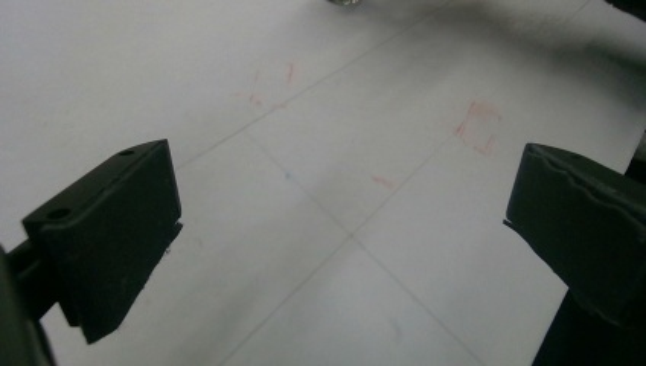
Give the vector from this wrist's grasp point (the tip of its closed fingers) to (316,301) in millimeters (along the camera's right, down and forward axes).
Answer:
(-8, 62, 54)

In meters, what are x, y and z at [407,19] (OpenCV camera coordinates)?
(0.075, -0.145, 0.291)

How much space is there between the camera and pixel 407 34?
28.1 centimetres

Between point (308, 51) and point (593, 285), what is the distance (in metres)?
0.228

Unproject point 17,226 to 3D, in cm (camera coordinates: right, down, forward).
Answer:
(-14.4, 2.0, 15.4)

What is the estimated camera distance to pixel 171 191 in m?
0.084

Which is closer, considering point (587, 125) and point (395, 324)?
point (395, 324)

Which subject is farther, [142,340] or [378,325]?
[378,325]

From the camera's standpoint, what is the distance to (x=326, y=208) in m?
0.188

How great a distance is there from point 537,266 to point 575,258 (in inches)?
5.86

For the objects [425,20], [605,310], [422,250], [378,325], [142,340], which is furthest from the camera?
[425,20]

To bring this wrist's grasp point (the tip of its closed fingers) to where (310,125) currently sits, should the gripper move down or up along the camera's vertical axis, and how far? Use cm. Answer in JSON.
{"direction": "up", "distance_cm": 3.2}

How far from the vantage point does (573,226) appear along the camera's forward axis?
6.9 centimetres

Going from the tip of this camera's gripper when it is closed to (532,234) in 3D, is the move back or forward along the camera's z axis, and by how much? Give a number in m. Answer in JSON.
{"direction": "back", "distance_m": 0.028}

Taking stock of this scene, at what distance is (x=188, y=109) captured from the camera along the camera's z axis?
0.204 metres

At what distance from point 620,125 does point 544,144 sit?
89 mm

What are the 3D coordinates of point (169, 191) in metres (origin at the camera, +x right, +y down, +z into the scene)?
(-0.039, 0.002, 0.083)

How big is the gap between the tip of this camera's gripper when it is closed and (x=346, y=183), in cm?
9.1

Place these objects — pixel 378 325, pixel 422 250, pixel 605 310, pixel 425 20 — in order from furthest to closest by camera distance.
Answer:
pixel 425 20 → pixel 422 250 → pixel 378 325 → pixel 605 310

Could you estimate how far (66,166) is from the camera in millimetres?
172

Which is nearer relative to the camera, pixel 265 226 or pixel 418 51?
pixel 265 226

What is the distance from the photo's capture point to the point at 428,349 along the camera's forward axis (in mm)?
160

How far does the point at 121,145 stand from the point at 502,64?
0.296 m

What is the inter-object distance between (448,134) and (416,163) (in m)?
0.039

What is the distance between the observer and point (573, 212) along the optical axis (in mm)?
69

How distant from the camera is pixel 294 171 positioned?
0.196m

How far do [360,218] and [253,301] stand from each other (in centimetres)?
7.2
